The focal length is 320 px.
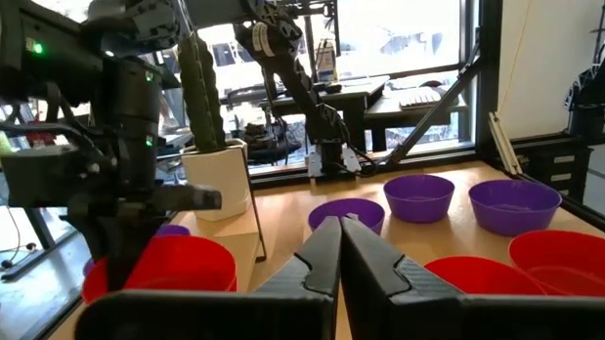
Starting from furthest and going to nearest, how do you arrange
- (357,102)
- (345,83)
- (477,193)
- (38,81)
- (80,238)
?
(80,238) > (345,83) > (357,102) > (477,193) > (38,81)

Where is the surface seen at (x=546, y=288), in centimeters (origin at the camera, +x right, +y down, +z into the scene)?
(23.5, 11.4, 29.5)

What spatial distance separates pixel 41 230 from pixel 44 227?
28mm

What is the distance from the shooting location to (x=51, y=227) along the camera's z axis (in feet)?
9.133

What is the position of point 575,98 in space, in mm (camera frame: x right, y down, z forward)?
(620, -164, 699)

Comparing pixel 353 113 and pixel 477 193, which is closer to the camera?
pixel 477 193

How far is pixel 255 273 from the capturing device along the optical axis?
460 millimetres

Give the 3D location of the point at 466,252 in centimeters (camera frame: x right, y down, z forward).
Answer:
(22.7, 11.4, 42.8)

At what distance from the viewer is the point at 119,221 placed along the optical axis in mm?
273

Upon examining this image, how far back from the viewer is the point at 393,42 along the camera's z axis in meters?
2.983

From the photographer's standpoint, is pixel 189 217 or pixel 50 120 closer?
pixel 50 120

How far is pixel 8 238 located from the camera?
8.303 ft

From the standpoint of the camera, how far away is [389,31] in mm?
2958

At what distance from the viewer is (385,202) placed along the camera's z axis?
605 millimetres

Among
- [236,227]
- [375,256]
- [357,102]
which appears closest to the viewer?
[375,256]

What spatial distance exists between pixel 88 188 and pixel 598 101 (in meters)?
0.945

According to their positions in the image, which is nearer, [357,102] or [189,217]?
[189,217]

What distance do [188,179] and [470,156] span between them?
25.01 inches

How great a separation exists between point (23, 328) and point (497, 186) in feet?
7.251

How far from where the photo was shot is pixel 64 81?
24.3 centimetres

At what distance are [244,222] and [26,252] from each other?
2668 mm

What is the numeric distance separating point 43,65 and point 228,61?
3.152 m

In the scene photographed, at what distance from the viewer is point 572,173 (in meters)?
0.736
